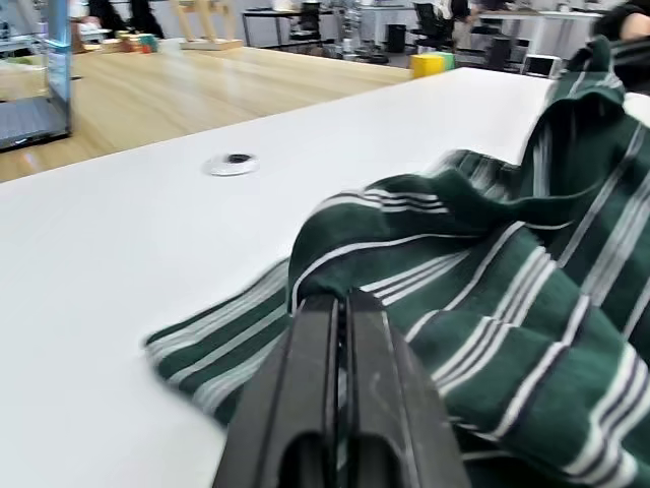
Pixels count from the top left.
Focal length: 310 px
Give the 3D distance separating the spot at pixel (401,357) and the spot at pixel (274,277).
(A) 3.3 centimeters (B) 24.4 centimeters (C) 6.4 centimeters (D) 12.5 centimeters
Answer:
D
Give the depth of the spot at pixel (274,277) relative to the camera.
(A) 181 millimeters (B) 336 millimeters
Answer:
A
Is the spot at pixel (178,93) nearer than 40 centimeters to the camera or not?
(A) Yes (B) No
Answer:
B
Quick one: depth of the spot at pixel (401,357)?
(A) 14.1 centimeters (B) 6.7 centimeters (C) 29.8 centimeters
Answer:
B
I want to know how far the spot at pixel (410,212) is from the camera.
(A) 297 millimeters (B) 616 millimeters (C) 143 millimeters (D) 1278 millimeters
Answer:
C
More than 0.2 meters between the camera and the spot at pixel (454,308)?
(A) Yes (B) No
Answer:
B
